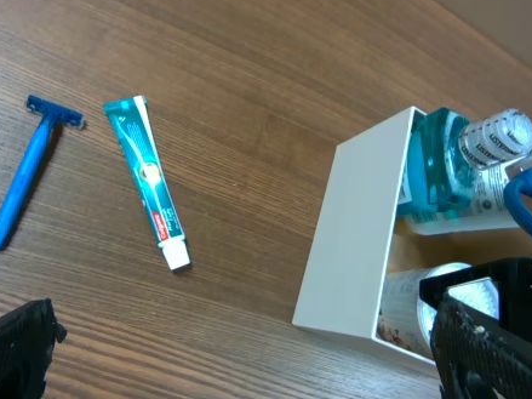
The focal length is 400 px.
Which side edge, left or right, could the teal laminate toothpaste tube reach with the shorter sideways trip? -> left
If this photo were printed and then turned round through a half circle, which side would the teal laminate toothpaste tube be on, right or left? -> right
